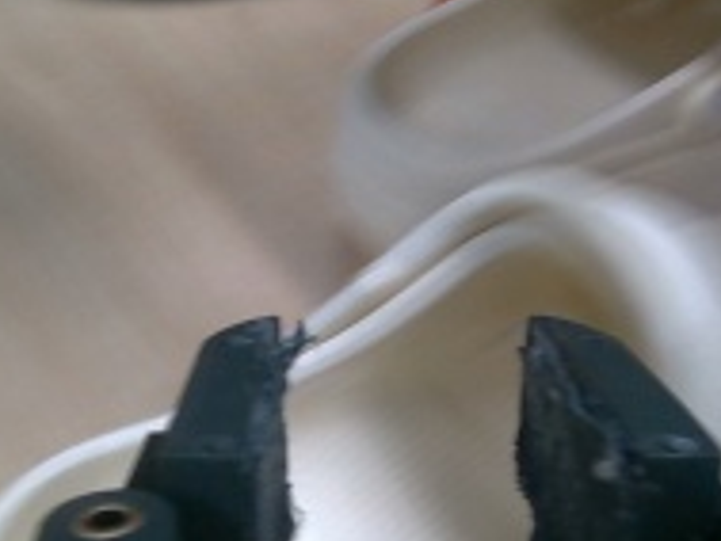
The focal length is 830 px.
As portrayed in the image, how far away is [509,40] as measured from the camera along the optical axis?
276mm

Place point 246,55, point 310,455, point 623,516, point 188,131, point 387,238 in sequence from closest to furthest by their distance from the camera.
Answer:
1. point 623,516
2. point 310,455
3. point 387,238
4. point 188,131
5. point 246,55

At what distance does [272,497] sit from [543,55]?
9.08 inches

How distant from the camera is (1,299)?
26.7cm

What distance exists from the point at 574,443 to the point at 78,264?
0.741 feet

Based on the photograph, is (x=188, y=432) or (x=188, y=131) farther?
(x=188, y=131)

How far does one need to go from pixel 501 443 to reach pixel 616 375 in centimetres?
14.2

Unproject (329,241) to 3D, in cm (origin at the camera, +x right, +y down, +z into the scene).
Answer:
(-1.1, -0.9, 28.7)

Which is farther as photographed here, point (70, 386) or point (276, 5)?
point (276, 5)

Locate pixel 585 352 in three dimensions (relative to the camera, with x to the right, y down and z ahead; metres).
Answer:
(0.025, 0.009, 0.094)

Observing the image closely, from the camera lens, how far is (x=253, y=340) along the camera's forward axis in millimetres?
95

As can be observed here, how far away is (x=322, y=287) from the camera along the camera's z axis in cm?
27.3

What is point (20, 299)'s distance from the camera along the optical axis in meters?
0.27

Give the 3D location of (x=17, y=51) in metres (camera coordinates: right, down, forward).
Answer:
(-0.145, -0.092, 0.355)

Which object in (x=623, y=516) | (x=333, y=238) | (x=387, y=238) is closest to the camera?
(x=623, y=516)

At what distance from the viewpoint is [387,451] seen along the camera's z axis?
0.735 ft

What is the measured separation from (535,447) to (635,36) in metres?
0.23

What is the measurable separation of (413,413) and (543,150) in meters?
0.08

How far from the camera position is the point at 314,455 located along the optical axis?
22.2cm

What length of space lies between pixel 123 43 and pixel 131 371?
171 mm

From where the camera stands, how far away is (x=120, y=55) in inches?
13.96

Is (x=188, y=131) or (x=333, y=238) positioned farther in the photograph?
(x=188, y=131)

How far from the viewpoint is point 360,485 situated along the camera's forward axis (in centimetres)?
21.9
